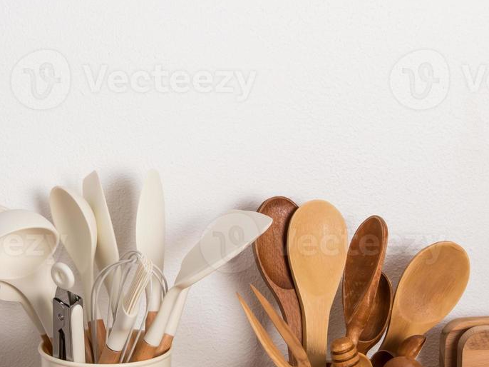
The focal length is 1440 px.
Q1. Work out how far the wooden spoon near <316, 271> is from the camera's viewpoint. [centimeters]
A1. 140.2

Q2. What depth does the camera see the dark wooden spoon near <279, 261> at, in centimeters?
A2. 141.3

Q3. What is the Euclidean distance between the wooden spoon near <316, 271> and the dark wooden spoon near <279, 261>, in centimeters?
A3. 3.8

